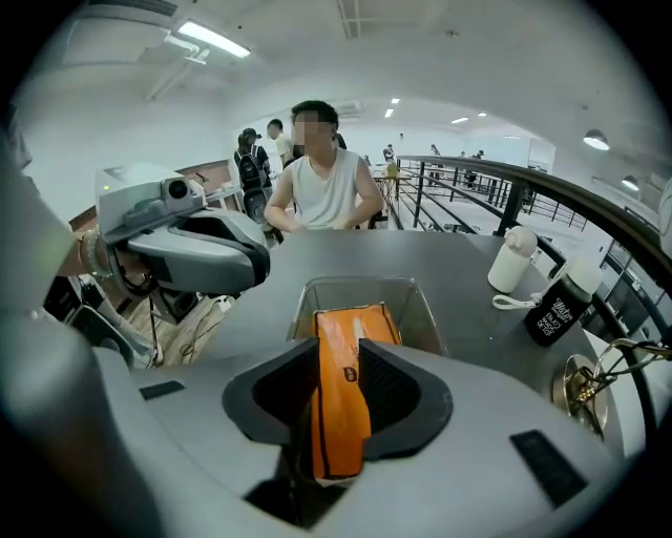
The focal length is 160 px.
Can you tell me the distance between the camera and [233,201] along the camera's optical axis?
3.219 meters

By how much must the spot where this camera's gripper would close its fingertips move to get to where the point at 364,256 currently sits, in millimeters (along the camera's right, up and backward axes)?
(78, 77, -310)

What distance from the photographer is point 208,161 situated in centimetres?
242.0

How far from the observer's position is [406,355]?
0.258ft

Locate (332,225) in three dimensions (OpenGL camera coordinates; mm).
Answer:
(-29, 204, -784)

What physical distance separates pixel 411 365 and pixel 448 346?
203 millimetres

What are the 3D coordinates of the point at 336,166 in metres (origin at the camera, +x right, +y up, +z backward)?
(-0.007, 0.453, -0.658)

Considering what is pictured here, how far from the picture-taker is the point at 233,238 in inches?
3.63

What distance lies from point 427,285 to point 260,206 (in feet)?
5.744

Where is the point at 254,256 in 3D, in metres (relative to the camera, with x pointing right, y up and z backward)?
(-0.045, 0.005, -0.080)

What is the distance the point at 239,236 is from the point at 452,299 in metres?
0.350

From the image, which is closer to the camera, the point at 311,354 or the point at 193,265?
the point at 193,265

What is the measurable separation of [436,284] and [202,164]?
13.444 ft

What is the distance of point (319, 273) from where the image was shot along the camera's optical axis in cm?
37.6

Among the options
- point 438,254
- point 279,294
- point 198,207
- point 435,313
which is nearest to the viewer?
point 198,207

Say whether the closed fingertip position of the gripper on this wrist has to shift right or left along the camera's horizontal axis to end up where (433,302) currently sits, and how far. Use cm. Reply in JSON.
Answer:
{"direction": "right", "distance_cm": 18.9}

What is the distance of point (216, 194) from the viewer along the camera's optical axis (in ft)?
7.855

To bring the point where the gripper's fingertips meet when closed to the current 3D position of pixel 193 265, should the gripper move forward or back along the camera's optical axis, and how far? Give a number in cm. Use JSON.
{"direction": "back", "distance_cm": 4.1}

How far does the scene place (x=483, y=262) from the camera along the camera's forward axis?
35.4cm

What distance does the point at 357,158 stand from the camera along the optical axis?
658 mm

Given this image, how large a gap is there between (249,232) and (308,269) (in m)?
0.302

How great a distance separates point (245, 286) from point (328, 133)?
73.5 cm

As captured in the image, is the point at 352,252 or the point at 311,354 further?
the point at 352,252

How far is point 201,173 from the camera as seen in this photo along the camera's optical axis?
231.4 centimetres

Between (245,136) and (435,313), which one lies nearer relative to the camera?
(435,313)

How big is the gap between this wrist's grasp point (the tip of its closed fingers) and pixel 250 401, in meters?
0.067

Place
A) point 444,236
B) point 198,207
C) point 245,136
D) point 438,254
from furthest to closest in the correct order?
point 245,136
point 444,236
point 438,254
point 198,207
